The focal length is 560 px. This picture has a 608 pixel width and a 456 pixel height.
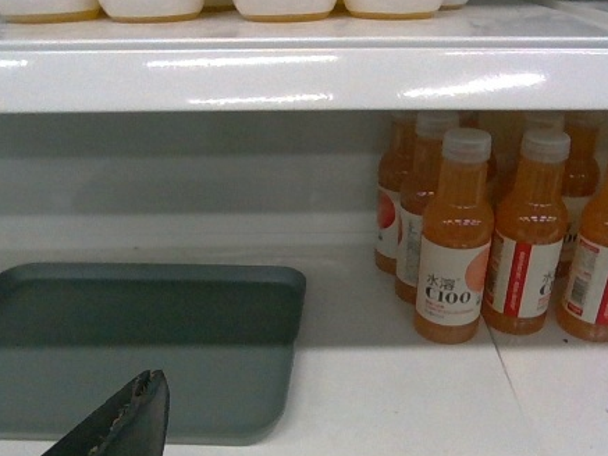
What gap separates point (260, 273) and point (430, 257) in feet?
0.69

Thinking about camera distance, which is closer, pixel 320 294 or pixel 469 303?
pixel 469 303

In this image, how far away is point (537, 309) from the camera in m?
0.51

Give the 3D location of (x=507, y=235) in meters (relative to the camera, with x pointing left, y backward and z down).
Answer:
(-0.183, -0.493, 0.007)

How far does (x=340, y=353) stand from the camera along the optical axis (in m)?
0.51

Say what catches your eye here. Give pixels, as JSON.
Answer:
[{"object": "tray", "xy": [93, 348]}]

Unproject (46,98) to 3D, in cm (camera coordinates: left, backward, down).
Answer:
(12.3, -27.9, -6.2)

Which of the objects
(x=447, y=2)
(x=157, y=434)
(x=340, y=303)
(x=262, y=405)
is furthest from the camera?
(x=340, y=303)

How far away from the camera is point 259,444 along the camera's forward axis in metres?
0.42

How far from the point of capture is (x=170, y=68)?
10.84 inches

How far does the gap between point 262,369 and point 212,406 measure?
6.0 cm

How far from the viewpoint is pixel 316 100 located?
0.905 ft

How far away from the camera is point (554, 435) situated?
0.41 m

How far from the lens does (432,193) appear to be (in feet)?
1.76

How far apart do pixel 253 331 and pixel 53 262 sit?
0.894 ft

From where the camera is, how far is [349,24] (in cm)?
31.2

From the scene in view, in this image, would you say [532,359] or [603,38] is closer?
[603,38]

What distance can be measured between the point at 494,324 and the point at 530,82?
1.047 feet
